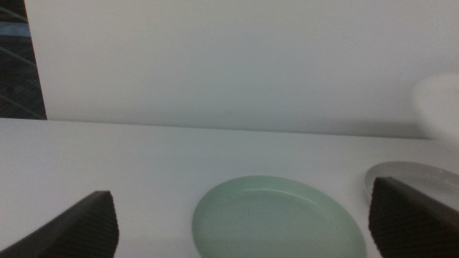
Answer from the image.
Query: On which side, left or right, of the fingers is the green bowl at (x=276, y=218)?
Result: right
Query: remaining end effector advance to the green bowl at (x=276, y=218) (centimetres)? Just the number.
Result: 21.5
